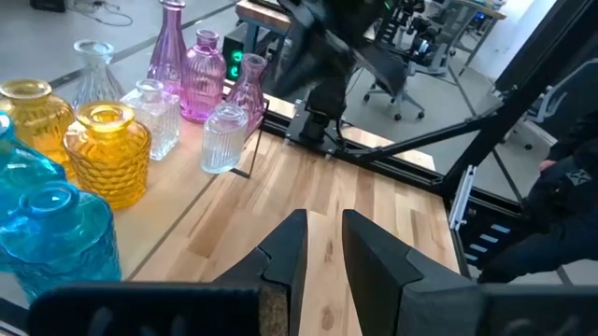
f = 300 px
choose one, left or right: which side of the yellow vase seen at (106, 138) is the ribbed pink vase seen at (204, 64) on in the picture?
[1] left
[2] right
[2] right

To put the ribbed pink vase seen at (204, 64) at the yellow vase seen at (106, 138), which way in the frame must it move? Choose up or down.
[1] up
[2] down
[2] down

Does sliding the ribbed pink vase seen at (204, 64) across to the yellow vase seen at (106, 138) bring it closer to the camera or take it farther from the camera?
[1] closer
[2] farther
[1] closer

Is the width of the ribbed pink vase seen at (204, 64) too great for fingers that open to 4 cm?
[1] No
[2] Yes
[2] Yes

